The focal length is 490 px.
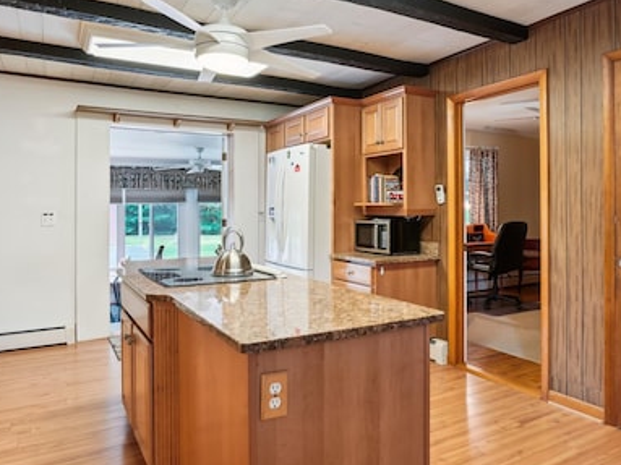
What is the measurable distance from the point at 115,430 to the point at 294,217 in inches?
94.2

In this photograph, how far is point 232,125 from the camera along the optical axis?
5.26 metres

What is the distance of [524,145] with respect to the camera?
25.3 feet

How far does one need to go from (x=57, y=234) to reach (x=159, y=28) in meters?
2.41

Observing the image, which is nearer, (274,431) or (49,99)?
(274,431)

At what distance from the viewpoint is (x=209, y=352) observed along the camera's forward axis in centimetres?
161

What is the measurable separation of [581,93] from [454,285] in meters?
1.66

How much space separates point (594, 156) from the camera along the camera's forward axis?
274 centimetres

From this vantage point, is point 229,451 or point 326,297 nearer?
point 229,451

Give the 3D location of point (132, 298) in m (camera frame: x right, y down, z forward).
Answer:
(-0.87, 0.33, 2.48)

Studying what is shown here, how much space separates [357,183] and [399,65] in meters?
1.08

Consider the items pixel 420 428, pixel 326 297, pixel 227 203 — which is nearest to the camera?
pixel 420 428

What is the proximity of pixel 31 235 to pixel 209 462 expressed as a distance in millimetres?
3682

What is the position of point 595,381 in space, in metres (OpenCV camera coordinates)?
(1.65, 0.86, 2.76)

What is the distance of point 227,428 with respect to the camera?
4.76ft

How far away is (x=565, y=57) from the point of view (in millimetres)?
2903

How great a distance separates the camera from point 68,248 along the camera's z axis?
4.65 m

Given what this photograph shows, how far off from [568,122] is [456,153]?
0.99 m

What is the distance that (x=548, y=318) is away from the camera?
3.04m

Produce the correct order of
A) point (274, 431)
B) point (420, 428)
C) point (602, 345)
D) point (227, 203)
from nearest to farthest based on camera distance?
point (274, 431) → point (420, 428) → point (602, 345) → point (227, 203)

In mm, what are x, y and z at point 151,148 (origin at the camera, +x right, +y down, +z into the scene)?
(-2540, -1360, 8131)

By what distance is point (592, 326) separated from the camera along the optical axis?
9.10 ft

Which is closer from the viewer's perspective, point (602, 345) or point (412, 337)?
point (412, 337)
